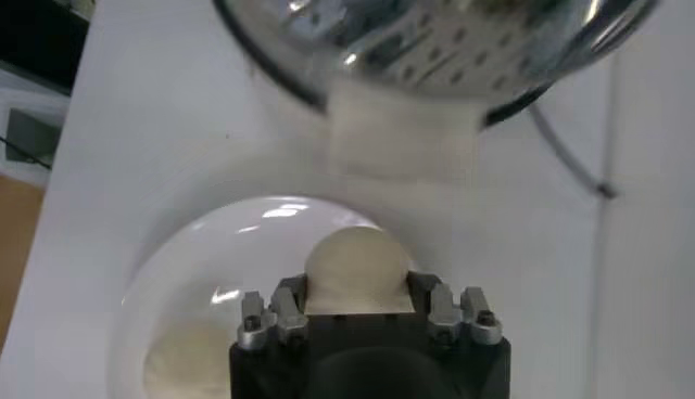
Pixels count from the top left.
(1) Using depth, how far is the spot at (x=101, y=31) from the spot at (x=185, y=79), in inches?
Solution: From the spot at (x=101, y=31) to the spot at (x=185, y=79) it is 3.9 in.
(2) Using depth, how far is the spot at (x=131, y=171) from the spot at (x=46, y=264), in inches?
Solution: From the spot at (x=131, y=171) to the spot at (x=46, y=264) it is 4.6 in.
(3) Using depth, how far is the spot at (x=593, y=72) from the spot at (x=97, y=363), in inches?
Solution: From the spot at (x=593, y=72) to the spot at (x=97, y=363) it is 24.8 in.
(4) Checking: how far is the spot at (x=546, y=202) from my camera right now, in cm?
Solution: Relative to the camera, the spot at (x=546, y=202) sits at a depth of 40.8 cm.
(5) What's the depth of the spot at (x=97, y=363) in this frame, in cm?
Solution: In this image, the depth of the spot at (x=97, y=363) is roughly 33.8 cm.
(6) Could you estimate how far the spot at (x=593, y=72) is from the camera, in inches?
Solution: The spot at (x=593, y=72) lies at roughly 17.0 in from the camera.
